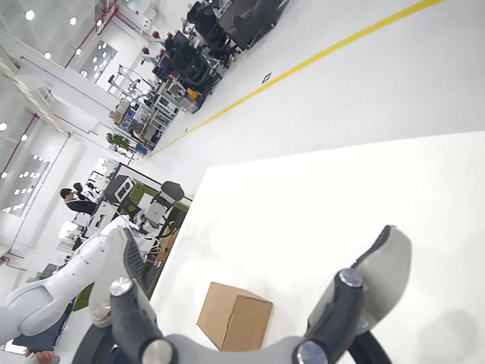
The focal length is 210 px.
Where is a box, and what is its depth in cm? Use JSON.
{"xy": [233, 319], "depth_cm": 30.4}
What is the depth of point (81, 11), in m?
4.32
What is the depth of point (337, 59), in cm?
151.4
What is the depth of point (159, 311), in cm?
64.2
